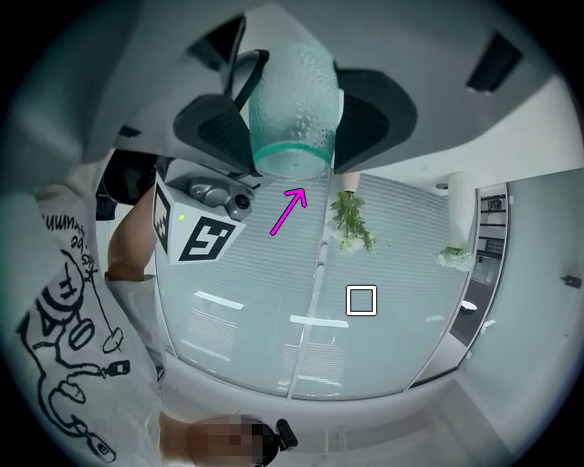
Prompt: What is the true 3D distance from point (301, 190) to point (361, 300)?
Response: 62.2 cm

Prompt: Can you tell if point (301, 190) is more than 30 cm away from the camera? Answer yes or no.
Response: Yes

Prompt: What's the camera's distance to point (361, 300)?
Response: 62.3 cm

